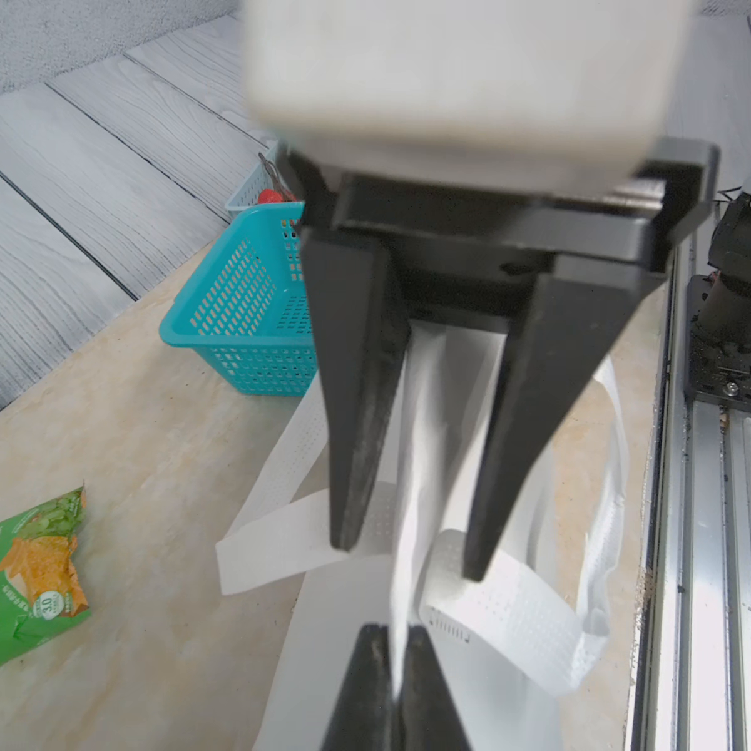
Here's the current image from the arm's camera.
finger-to-green snack packet gap - 14.5 inches.
